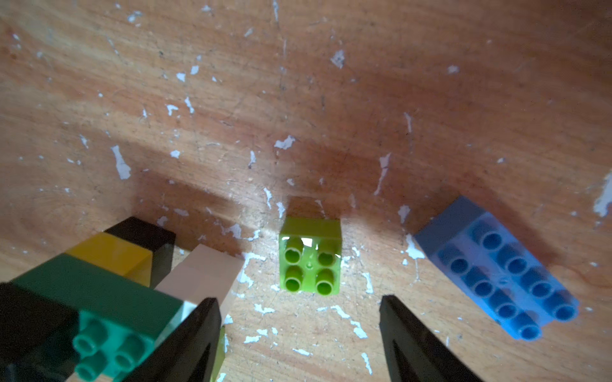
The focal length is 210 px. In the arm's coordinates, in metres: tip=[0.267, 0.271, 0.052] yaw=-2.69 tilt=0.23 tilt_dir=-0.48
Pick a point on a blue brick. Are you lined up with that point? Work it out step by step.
Blue brick: at (466, 242)
Where the gripper would land: (304, 282)
Error right in the picture ≈ 0.074 m
Error up in the picture ≈ 0.025 m
Picture right, in the arm's axes = (cos(yaw), sin(yaw)) = (cos(-2.69), sin(-2.69)) = (-0.900, -0.436)
Picture up, in the arm's axes = (-sin(yaw), cos(yaw)) = (0.436, -0.900)
Move = error right × picture right + error up × picture up = 0.074 × (-0.900, -0.436) + 0.025 × (0.436, -0.900) = (-0.056, -0.055) m
New position = tip + move = (0.267, 0.271) + (-0.056, -0.055) = (0.211, 0.216) m
Distance to move = √((-0.056)² + (-0.055)²) = 0.078 m
Lined up (within 0.02 m)? 0.078 ≥ 0.02, so no
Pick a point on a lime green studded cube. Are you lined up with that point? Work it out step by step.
Lime green studded cube: at (309, 237)
Where the gripper would land: (304, 282)
Error right in the picture ≈ 0.002 m
Error up in the picture ≈ 0.023 m
Picture right, in the arm's axes = (cos(yaw), sin(yaw)) = (cos(-2.69), sin(-2.69)) = (-0.900, -0.436)
Picture up, in the arm's axes = (-sin(yaw), cos(yaw)) = (0.436, -0.900)
Move = error right × picture right + error up × picture up = 0.002 × (-0.900, -0.436) + 0.023 × (0.436, -0.900) = (0.008, -0.022) m
New position = tip + move = (0.267, 0.271) + (0.008, -0.022) = (0.275, 0.249) m
Distance to move = √(0.008² + (-0.022)²) = 0.023 m
Lined up (within 0.02 m)? 0.023 ≥ 0.02, so no
